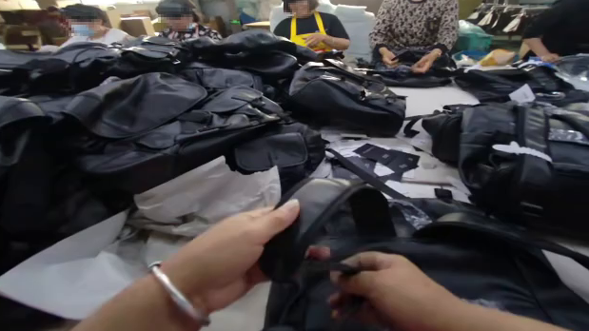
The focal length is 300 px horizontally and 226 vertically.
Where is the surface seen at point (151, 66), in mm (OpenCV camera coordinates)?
(-382, -349, 763)

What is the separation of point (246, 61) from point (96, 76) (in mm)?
448

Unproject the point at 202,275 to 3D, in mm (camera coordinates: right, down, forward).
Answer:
(-67, 103, 268)

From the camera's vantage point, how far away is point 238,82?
841 millimetres

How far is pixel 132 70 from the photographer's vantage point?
0.747 metres

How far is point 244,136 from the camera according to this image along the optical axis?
63.3 cm

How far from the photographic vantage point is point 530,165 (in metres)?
0.465

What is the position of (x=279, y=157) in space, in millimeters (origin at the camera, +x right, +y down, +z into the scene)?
(-28, -25, 614)

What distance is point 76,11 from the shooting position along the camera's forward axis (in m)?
1.842

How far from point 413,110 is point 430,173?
1.235 feet

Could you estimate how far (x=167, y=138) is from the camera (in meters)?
0.614

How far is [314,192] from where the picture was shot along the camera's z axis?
0.344 meters

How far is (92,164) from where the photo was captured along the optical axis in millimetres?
565

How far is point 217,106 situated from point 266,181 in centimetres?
25.2

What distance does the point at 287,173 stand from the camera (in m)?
0.604
